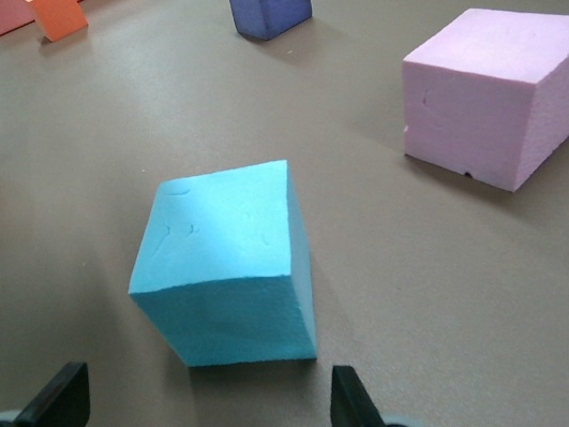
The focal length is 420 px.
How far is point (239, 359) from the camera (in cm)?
18.0
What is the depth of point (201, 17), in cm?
52.5
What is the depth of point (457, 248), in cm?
19.6
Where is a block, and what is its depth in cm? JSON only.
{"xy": [221, 280], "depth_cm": 13.9}
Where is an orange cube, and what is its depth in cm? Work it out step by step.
Pixel: (54, 5)
Edges: (35, 20), (76, 0)
Span in the image = sqrt((76 - 35)^2 + (20 - 0)^2) = 46 px
True span ≈ 6.6 cm
Distance from the camera = focal length * true span / span in the image = 420 * 6.6 / 46 = 60.3 cm
